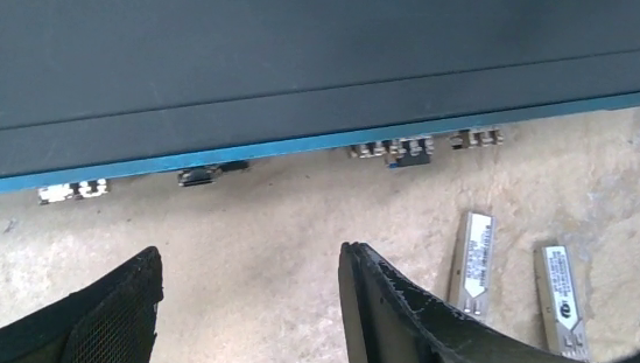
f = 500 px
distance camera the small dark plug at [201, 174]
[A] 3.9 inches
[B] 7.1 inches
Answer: B
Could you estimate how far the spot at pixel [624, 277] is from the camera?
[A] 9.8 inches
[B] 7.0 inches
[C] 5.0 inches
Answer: A
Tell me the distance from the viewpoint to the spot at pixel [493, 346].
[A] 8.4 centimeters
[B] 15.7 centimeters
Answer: A
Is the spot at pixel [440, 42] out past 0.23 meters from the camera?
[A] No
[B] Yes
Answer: A
